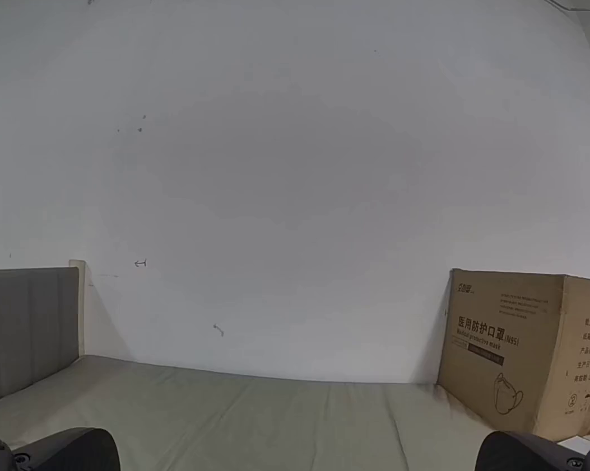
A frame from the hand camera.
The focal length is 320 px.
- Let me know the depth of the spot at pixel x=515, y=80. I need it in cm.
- 134 cm
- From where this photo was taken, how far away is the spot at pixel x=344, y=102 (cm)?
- 126 cm
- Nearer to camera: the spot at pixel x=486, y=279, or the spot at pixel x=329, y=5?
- the spot at pixel x=486, y=279
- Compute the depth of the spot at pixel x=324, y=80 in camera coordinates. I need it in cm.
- 127 cm
